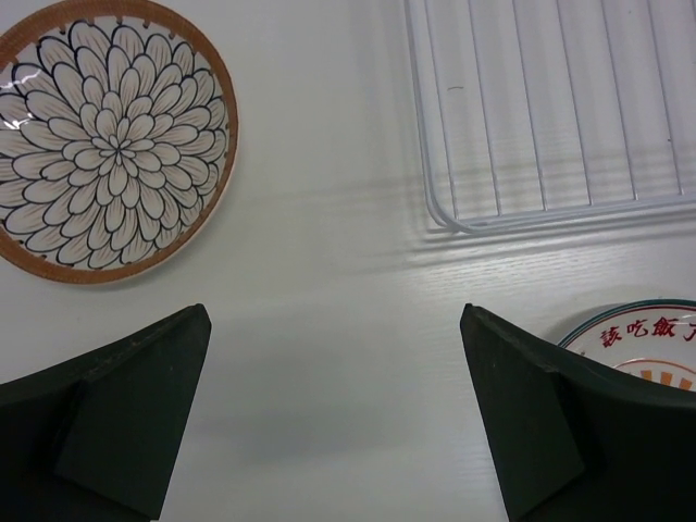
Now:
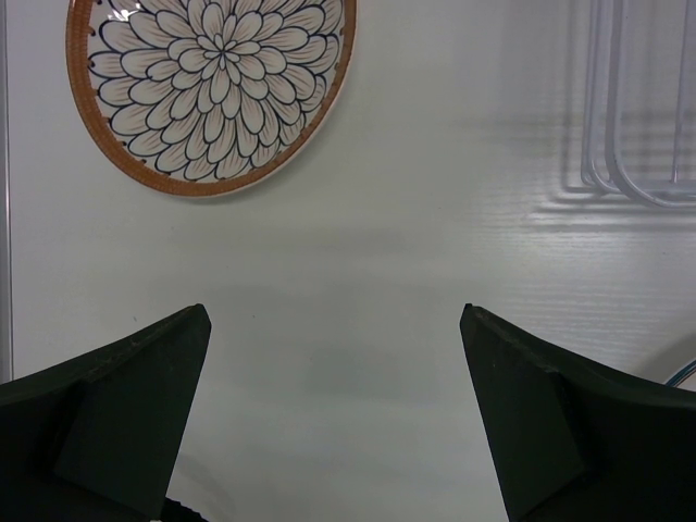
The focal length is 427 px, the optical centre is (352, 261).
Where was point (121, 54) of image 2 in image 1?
[12, 159]
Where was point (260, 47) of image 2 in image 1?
[154, 143]
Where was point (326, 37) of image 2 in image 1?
[214, 131]
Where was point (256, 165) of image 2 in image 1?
[160, 247]
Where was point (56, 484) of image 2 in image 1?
on the gripper
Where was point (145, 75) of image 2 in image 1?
[39, 176]
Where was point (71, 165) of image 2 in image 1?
out of view
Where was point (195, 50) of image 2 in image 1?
[90, 150]
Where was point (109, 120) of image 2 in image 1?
[3, 221]
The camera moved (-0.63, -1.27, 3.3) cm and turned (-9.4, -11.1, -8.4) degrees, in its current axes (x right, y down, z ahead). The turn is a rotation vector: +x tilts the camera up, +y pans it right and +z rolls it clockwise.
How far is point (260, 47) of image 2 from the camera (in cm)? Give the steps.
In image 1: (154, 143)
Lens distortion: small
Without the rotation = (154, 143) rotated by (9.4, 11.1, 8.4) degrees = (262, 52)
Disparity in y = 52 - 47 = 5 px, too small to triangulate
Estimated depth: about 28.3 cm
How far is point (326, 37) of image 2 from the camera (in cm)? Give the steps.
In image 1: (214, 131)
Lens distortion: small
Without the rotation = (214, 131) rotated by (9.4, 11.1, 8.4) degrees = (321, 43)
Disparity in y = 43 - 37 = 6 px, too small to triangulate
Estimated depth: about 26.7 cm
